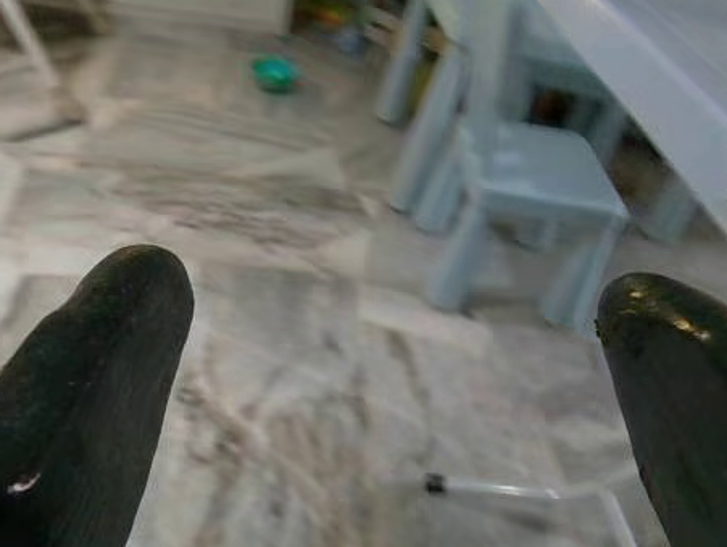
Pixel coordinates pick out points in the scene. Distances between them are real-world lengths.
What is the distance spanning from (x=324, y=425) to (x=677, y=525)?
39.05 inches

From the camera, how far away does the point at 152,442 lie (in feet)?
0.30

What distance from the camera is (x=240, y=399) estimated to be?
3.444 feet

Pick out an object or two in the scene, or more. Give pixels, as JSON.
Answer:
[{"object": "small blue chair", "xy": [534, 186]}, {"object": "thin metal table leg", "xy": [534, 492]}]

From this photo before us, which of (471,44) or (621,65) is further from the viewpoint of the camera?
(471,44)

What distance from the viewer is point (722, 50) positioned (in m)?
0.44

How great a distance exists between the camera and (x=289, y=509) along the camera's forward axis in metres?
0.93

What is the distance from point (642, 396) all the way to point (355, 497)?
93.0 centimetres

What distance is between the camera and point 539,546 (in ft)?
3.18

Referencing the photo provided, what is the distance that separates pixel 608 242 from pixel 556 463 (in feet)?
1.34

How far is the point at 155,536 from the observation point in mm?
870

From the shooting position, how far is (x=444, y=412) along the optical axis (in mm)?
1115

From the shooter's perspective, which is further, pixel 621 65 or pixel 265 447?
pixel 265 447

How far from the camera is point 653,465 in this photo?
88mm

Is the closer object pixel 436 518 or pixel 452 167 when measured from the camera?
pixel 436 518

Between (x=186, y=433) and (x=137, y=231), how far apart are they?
0.49 metres

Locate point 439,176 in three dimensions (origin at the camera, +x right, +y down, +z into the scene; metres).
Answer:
(0.162, -0.210, 1.422)

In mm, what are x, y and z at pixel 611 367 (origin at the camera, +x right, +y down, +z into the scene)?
(38, 14, 102)
